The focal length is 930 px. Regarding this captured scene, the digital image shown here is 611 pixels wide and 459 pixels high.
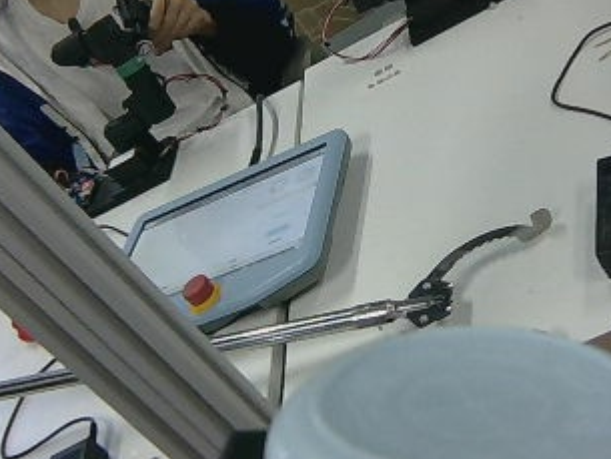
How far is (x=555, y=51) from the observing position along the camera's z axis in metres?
0.93

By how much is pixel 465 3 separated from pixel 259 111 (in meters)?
0.30

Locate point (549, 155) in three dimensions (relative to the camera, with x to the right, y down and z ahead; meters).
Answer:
(0.220, -0.066, 0.823)

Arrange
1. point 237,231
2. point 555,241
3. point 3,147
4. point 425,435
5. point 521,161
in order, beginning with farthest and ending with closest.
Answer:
point 237,231, point 521,161, point 555,241, point 3,147, point 425,435

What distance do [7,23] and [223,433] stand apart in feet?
3.80

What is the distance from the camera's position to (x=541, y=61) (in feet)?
3.07

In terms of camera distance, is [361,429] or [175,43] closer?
[361,429]

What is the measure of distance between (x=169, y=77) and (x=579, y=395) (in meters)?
1.24

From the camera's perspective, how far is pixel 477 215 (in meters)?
0.82

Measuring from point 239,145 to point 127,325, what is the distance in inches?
26.61

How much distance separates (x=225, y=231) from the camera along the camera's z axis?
0.99 m

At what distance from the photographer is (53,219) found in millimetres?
481

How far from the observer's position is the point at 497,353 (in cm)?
14.1

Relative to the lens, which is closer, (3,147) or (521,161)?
(3,147)

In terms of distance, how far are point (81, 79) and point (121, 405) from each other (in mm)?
1098

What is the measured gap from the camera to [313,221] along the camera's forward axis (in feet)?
2.96

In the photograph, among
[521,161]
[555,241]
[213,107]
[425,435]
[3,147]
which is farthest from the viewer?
[213,107]

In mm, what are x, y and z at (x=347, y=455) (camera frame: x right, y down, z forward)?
(5, 28, 118)

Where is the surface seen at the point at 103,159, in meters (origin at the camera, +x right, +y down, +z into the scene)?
(-0.340, -0.120, 1.613)

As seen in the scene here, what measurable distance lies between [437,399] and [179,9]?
1235mm

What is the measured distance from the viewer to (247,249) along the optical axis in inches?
36.96

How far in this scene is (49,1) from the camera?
1546 millimetres
